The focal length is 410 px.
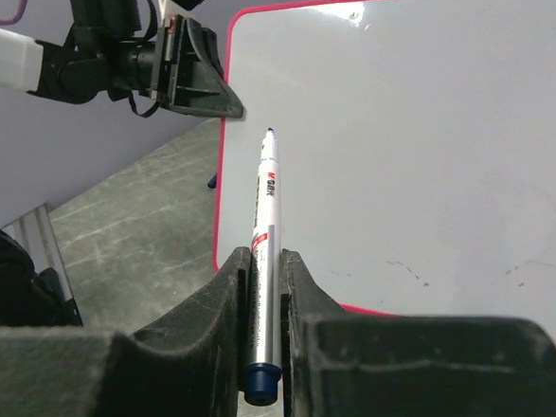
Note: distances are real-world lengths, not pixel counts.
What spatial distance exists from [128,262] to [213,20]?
477 millimetres

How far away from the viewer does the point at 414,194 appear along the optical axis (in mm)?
357

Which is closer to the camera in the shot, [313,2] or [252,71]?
[313,2]

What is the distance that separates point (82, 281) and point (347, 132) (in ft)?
1.441

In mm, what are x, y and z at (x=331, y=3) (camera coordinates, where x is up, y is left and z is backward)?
(194, -51, -386)

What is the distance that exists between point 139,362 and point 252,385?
0.204 ft

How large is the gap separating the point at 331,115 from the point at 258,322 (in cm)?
31.0

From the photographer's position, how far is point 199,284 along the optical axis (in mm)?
526

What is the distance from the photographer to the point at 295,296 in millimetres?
99

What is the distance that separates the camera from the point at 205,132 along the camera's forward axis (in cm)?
80.3

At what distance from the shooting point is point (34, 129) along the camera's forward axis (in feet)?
2.286

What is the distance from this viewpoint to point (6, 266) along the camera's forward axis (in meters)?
0.456

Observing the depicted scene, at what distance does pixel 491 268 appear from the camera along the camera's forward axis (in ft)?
1.081

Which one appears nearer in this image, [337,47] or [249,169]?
[337,47]

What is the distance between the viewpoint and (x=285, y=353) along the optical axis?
110 millimetres

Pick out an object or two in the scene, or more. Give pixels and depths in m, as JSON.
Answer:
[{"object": "silver marker", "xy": [265, 201], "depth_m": 0.158}]

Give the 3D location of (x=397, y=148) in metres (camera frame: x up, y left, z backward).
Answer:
(0.053, -0.105, -0.360)

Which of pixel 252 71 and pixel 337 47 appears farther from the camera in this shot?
pixel 252 71
